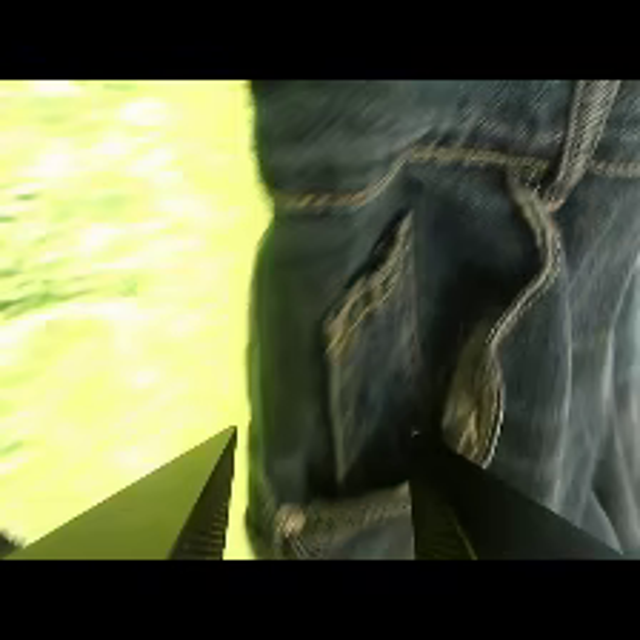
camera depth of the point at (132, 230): 0.136 metres
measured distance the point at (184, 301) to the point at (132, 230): 0.021 metres
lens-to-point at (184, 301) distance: 0.151 metres
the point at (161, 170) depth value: 0.137 metres
